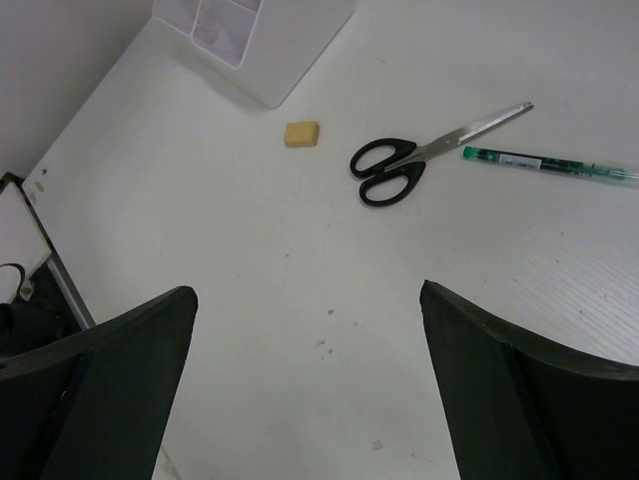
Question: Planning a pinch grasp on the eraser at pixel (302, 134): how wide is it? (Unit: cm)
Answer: It's about 3.6 centimetres across.

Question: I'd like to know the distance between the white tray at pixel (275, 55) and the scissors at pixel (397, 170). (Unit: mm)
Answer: They're about 170 millimetres apart.

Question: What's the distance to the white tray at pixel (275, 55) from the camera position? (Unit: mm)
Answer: The white tray at pixel (275, 55) sits about 385 millimetres away.

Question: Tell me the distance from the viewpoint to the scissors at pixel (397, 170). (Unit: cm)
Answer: The scissors at pixel (397, 170) sits about 34.2 centimetres away.

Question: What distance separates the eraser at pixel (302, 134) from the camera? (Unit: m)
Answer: Approximately 0.393 metres.

